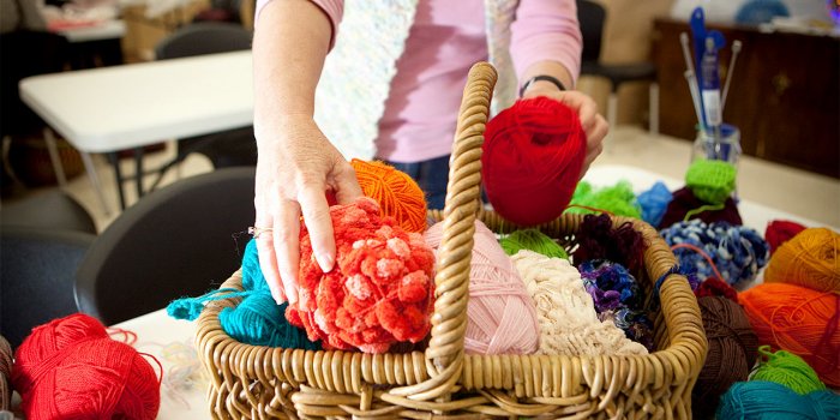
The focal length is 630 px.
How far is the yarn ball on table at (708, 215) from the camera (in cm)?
95.1
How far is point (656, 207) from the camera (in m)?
1.012
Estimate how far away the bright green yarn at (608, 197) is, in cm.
98.8
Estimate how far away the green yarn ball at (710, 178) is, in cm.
93.3
